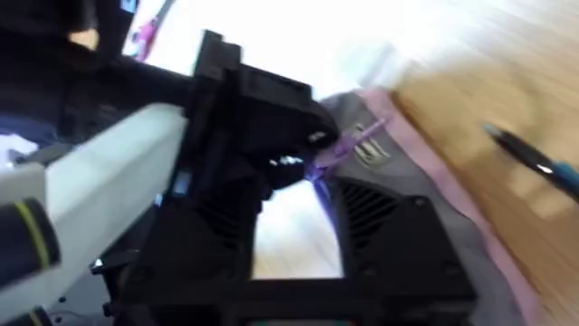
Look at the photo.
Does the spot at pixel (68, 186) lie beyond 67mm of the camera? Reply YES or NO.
YES

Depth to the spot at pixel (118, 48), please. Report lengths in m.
0.176m

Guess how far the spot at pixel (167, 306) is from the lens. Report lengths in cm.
9.8cm

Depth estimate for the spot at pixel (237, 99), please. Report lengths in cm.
18.0cm

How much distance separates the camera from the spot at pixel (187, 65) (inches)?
21.5in

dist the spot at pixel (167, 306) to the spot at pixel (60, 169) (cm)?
6.4cm

